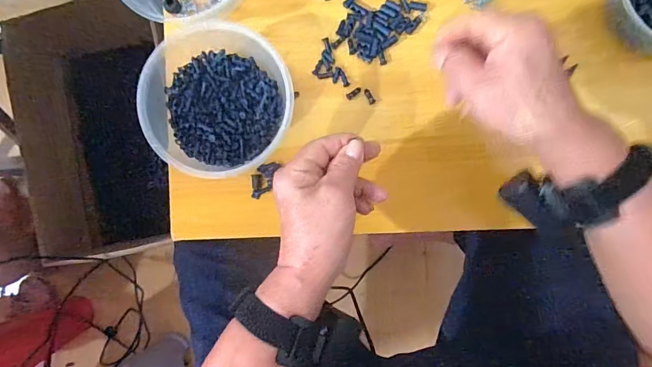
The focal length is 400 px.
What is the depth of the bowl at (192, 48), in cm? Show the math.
Edge pixels: (215, 20), (215, 179)
Actual size ≈ 15.8 cm
Size in pixels = 179 - 20 = 159 px
Depth = focal length * actual size / size in pixels = 400 * 15.8 / 159 = 39.7 cm
